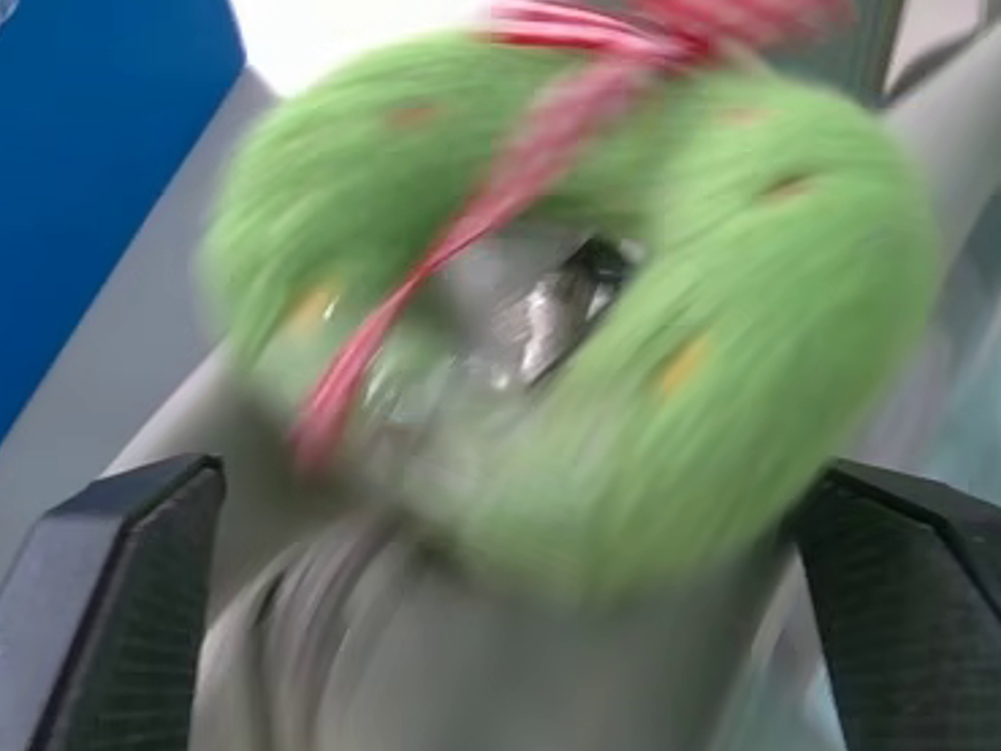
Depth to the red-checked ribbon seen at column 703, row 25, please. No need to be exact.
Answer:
0.10 meters
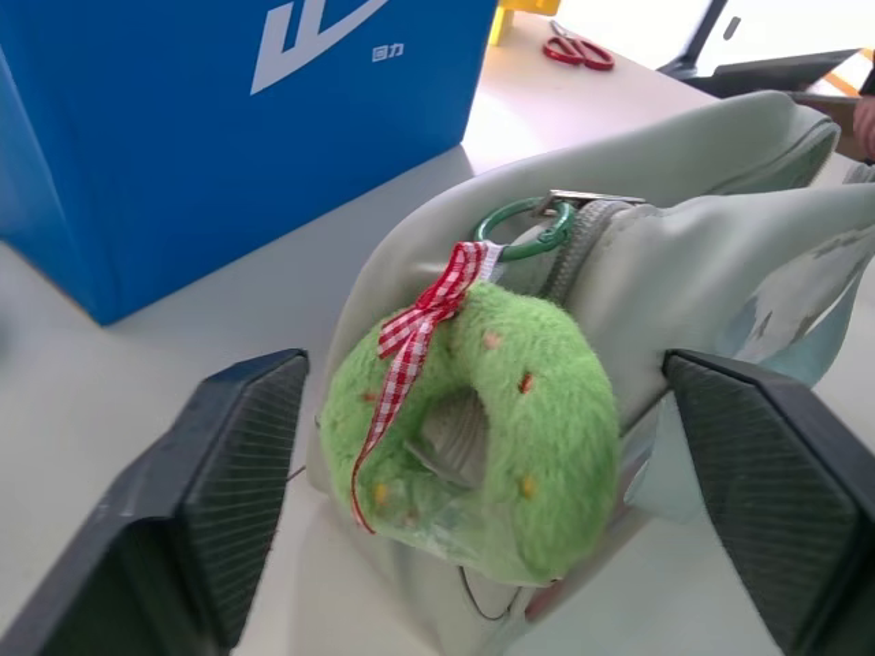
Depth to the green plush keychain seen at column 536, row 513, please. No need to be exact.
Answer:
0.09 meters
